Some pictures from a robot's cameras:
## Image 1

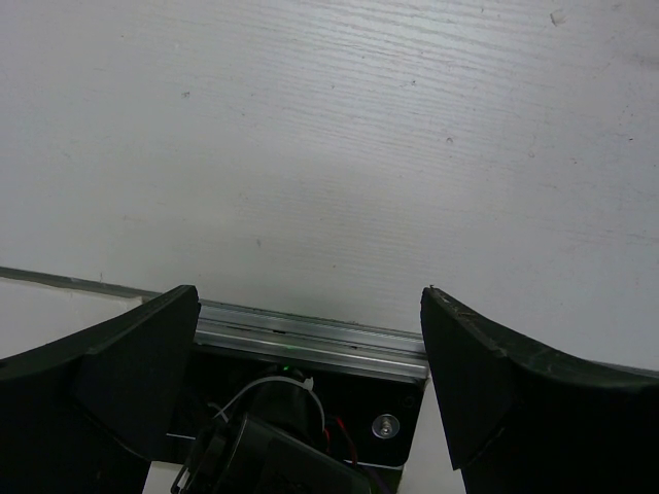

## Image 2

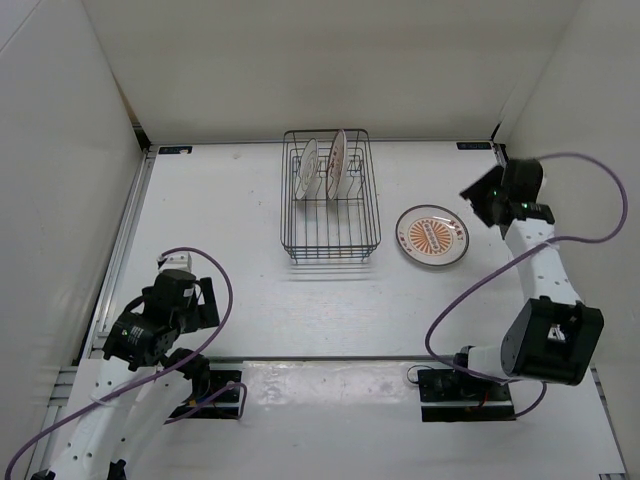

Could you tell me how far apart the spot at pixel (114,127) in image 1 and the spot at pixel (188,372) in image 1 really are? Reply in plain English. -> The Euclidean distance from the spot at pixel (114,127) in image 1 to the spot at pixel (188,372) in image 1 measures 17.2 centimeters.
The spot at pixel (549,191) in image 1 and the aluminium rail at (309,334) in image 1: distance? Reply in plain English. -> The actual distance between the spot at pixel (549,191) in image 1 and the aluminium rail at (309,334) in image 1 is close to 18.7 centimeters.
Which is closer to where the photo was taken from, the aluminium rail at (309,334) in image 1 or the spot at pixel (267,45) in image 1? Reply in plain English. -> The nearer to the camera, of the aluminium rail at (309,334) in image 1 and the spot at pixel (267,45) in image 1, is the spot at pixel (267,45) in image 1.
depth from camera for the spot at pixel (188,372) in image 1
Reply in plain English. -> The camera sees the spot at pixel (188,372) in image 1 at a depth of 28.6 centimeters.
